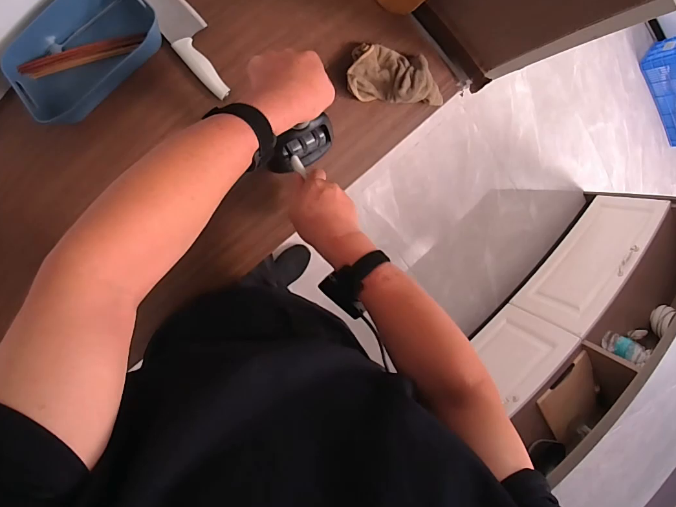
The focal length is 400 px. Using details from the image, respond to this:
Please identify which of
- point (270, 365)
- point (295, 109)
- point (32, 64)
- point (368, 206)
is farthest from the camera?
point (368, 206)

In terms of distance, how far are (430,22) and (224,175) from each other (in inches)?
20.99

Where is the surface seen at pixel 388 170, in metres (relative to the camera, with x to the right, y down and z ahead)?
(0.189, -0.299, 1.432)

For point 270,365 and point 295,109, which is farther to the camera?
point 295,109

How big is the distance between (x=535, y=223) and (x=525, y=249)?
12.8 cm

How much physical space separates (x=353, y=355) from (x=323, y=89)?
280 millimetres

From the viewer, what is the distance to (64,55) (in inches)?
18.57

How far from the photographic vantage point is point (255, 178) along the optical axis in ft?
1.911

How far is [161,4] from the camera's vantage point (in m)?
0.513

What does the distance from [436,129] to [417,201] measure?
0.294 metres

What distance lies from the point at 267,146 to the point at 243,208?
0.243 metres

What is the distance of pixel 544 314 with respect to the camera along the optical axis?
1.299m

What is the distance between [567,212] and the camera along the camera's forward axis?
1675 millimetres

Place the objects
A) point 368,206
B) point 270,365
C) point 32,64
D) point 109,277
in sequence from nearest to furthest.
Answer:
point 109,277 → point 270,365 → point 32,64 → point 368,206

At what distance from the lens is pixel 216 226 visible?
56.7cm

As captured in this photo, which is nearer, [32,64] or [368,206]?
[32,64]

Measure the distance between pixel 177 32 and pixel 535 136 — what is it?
5.160 feet

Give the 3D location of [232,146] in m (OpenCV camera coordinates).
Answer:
(-0.086, -0.088, 0.312)

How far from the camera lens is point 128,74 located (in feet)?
1.644

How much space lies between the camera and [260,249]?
0.628 metres

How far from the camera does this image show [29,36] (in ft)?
1.343

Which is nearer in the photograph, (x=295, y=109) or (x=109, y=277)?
(x=109, y=277)

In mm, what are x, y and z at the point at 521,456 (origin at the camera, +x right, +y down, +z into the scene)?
(176, 185, 305)
